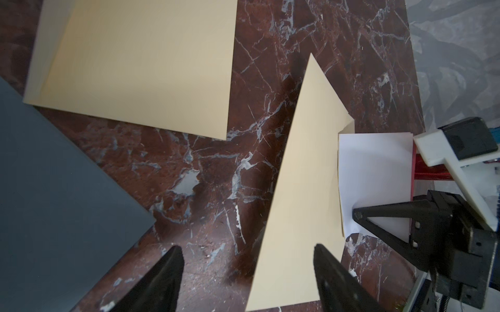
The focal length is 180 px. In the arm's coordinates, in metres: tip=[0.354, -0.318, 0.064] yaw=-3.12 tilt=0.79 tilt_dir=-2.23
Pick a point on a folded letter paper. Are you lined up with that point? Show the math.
Folded letter paper: pixel (375, 172)
Where the gripper would land, going straight down: (214, 230)
Offset right in the picture ≈ 0.193 m
Offset up in the picture ≈ 0.044 m
Picture right, in the arm's axes = (cos(yaw), sin(yaw)) = (cos(-3.12), sin(-3.12)) = (-1.000, -0.022)
Picture up, in the arm's axes = (-sin(yaw), cos(yaw)) = (0.022, -1.000)
Move = offset right × picture right + offset up × picture up = 0.193 × (-1.000, -0.022) + 0.044 × (0.022, -1.000) = (-0.192, -0.048) m
Goal = tip + move = (0.354, -0.318) + (-0.192, -0.048) = (0.162, -0.366) m
Length of the move = √((-0.192)² + (-0.048)²) = 0.198 m
Lined up (within 0.02 m)? 0.198 ≥ 0.02, so no
